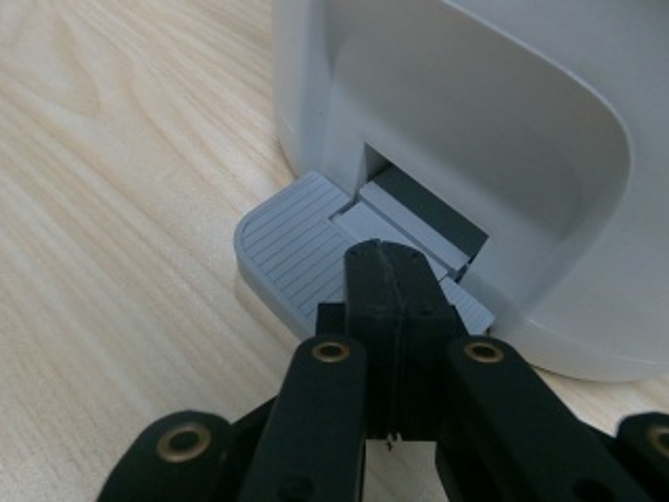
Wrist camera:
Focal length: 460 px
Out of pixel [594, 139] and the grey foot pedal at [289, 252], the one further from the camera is the grey foot pedal at [289, 252].
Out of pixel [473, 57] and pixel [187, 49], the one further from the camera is pixel [187, 49].
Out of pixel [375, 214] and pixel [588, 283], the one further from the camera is pixel [375, 214].
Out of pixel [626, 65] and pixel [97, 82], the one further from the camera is pixel [97, 82].
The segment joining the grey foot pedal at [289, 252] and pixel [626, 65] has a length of 8 cm.
